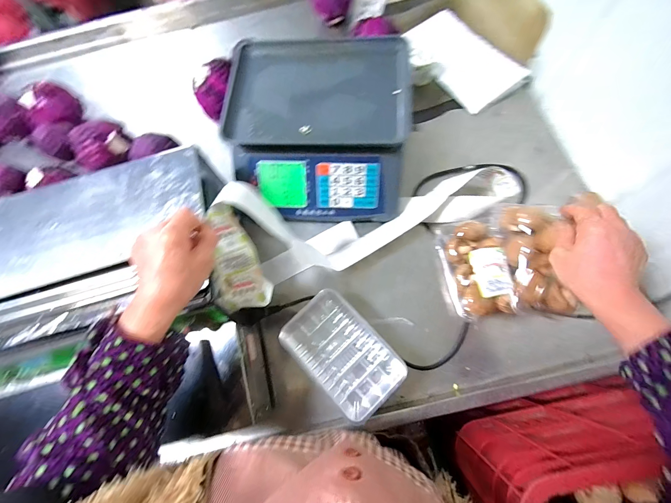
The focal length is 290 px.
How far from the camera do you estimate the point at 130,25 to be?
0.826 metres

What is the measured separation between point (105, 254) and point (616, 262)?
625 millimetres

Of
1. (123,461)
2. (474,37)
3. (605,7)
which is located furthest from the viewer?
(474,37)

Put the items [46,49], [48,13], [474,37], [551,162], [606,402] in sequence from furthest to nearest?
[48,13], [46,49], [474,37], [551,162], [606,402]

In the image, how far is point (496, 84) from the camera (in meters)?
0.621

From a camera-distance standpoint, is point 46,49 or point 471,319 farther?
point 46,49

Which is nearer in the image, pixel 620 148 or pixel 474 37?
pixel 620 148

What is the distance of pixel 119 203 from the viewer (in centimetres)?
43.6

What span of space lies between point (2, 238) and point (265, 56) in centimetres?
53.5

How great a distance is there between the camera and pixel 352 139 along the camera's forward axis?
1.650 feet

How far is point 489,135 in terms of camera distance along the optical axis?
620 mm

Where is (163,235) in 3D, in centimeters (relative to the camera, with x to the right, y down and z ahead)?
(-16.9, -1.5, 28.1)

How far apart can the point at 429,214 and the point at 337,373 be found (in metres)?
0.317

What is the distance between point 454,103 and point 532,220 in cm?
35.5

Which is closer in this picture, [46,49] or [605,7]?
[605,7]

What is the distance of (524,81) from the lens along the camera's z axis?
0.610 meters

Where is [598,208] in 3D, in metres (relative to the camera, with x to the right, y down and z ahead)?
(0.301, -0.050, 0.326)

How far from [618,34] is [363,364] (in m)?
0.659

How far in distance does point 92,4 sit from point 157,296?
2.201 m

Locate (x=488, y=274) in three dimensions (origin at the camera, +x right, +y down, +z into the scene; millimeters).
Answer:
(248, 37, 462)

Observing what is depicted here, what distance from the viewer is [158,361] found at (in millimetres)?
276

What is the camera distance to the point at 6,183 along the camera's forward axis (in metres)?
0.594

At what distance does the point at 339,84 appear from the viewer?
0.539 m
